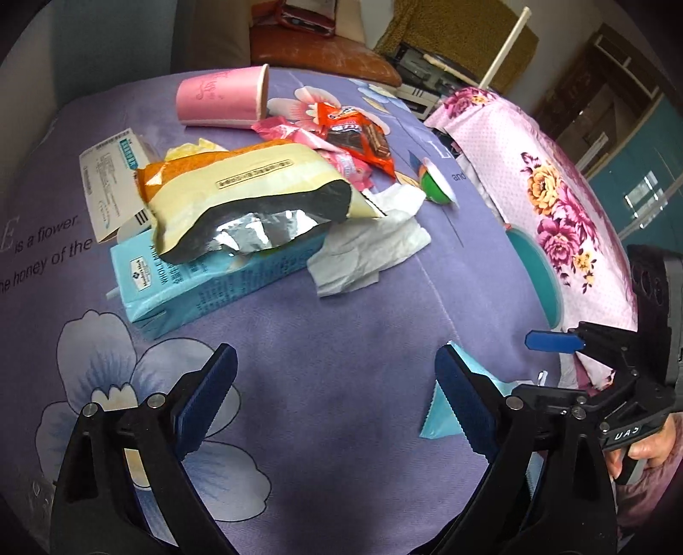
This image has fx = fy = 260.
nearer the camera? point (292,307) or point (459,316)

point (292,307)

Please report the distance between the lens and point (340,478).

12.3 cm

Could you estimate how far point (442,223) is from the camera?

25.7 cm

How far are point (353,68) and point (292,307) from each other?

100.5 cm

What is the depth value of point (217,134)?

21.5 cm

